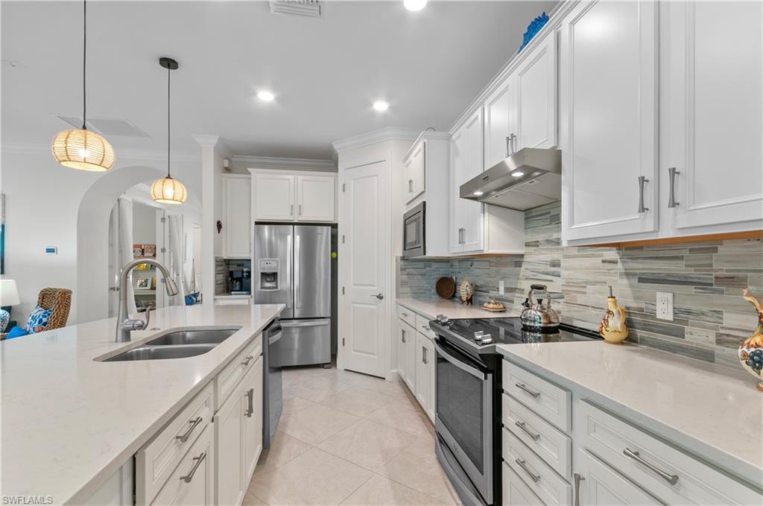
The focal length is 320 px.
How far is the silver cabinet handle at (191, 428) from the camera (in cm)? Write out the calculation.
Edge pixels: (201, 416), (179, 441)
Actual span ≈ 9.8 cm
Span in the image = √((201 − 179)² + (441 − 416)²) = 33 px
Distance = focal length × actual span ÷ span in the image = 320 × 9.8 ÷ 33 = 95.0 cm
